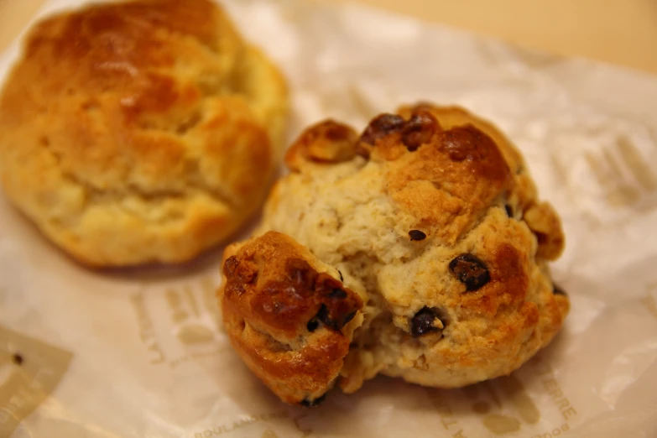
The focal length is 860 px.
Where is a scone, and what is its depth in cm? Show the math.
Location: (398, 258)
Endpoints: (224, 313), (551, 210)
Size in pixels = √((551 - 224)² + (313 - 210)²) = 343 px
Real size ≈ 8.4 cm
Depth = focal length × real size / size in pixels = 860 × 8.4 / 343 = 21.1 cm
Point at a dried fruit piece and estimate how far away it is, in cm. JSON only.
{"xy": [470, 271], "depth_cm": 20.5}
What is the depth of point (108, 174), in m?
0.247
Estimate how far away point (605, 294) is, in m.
0.241
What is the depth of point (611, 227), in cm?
25.5
